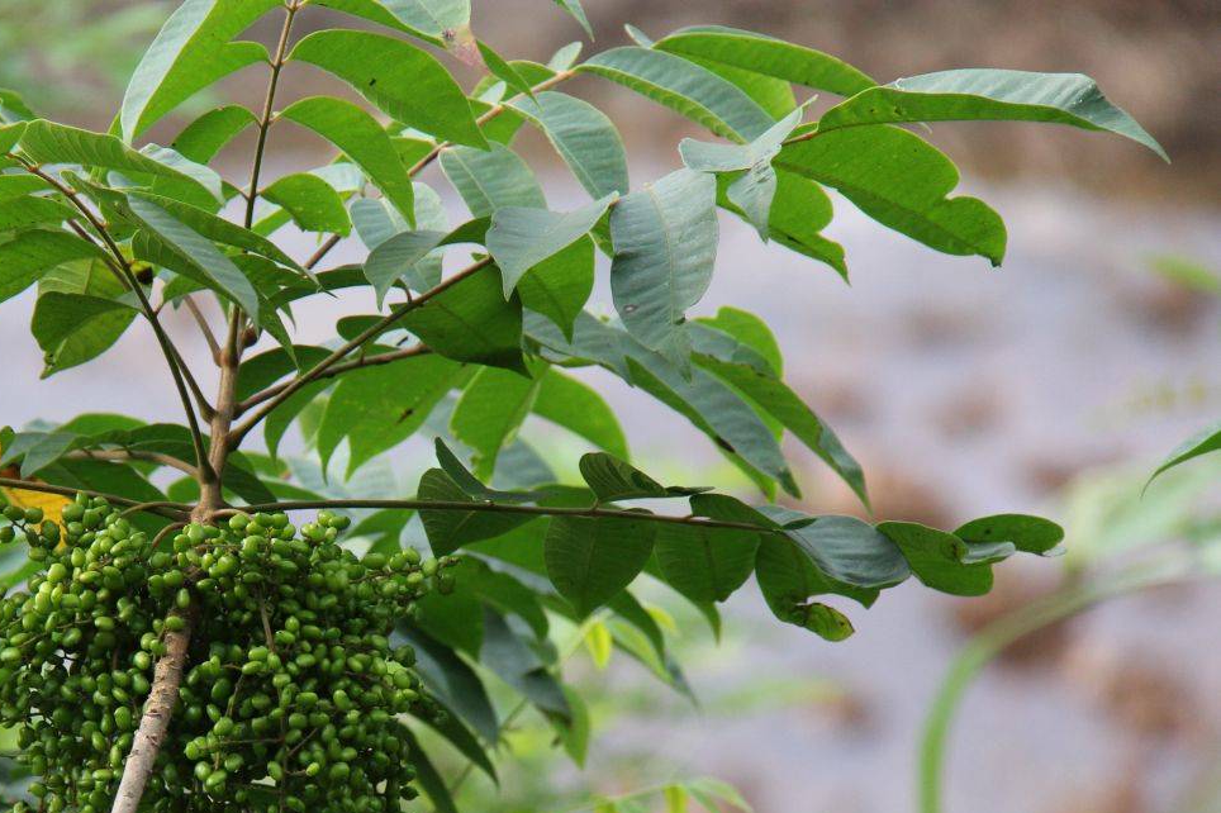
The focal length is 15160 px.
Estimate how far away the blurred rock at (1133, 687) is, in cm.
1876.1
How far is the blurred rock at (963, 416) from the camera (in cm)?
2018.4
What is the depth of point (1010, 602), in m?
18.921
